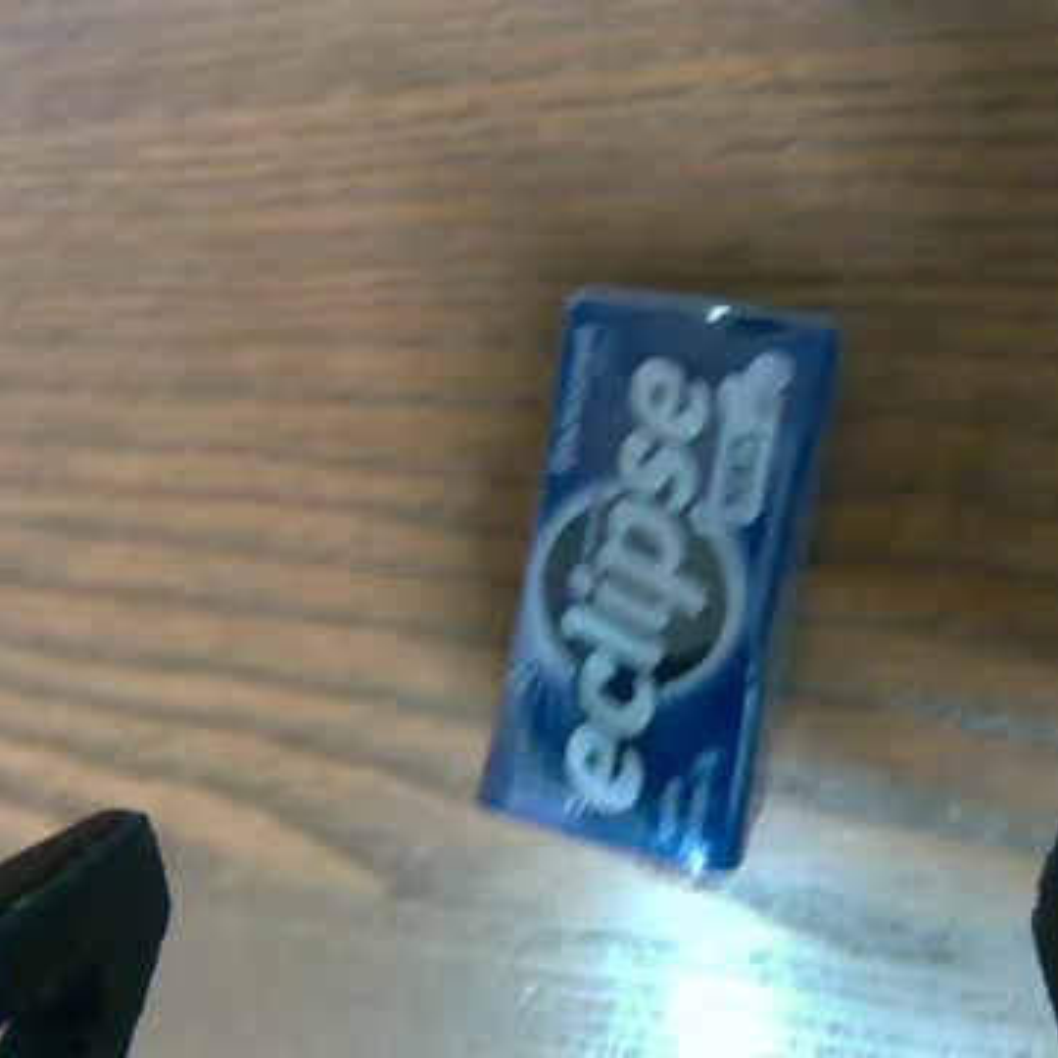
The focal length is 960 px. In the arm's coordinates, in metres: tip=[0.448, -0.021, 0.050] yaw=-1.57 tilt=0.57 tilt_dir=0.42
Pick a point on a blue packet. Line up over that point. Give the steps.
Blue packet: pixel (692, 407)
Spot straight below the gripper: (650, 797)
Error right in the image ≈ 0.006 m
Error up in the image ≈ 0.053 m
Image right, in the arm's axes = (cos(yaw), sin(yaw)) = (cos(-1.57), sin(-1.57)) = (0.001, -1.000)
Image up, in the arm's axes = (-sin(yaw), cos(yaw)) = (1.000, 0.001)
Move = error right × image right + error up × image up = 0.006 × (0.001, -1.000) + 0.053 × (1.000, 0.001) = (0.053, -0.006) m
New position = tip + move = (0.448, -0.021) + (0.053, -0.006) = (0.501, -0.027) m
Length of the move = √(0.053² + (-0.006)²) = 0.053 m
Lined up before the move (within 0.02 m)? 0.053 ≥ 0.02, so no
